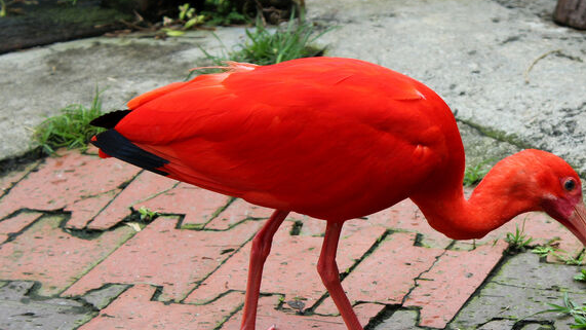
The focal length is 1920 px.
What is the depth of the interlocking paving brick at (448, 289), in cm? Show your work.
Endpoints: (500, 240), (426, 327)
Actual size ≈ 39.7 cm
Size in the image = √((500 − 426)² + (327 − 240)²) = 114 px
Depth = focal length × actual size / size in the image = 1920 × 39.7 / 114 = 668.6 cm
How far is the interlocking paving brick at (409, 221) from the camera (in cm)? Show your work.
Endpoints: (372, 214), (448, 246)
Actual size ≈ 32.3 cm
Size in the image = √((448 − 372)² + (246 − 214)²) = 82 px
Depth = focal length × actual size / size in the image = 1920 × 32.3 / 82 = 756.3 cm
